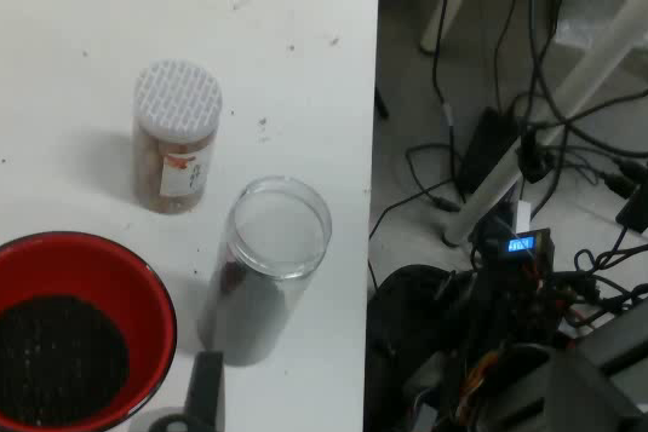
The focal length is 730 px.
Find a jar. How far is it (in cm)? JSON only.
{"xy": [177, 102], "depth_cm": 53.1}
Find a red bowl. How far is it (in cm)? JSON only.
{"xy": [86, 266], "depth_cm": 55.3}
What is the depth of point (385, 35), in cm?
153.4
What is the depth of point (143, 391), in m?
0.498
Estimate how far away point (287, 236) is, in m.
0.437
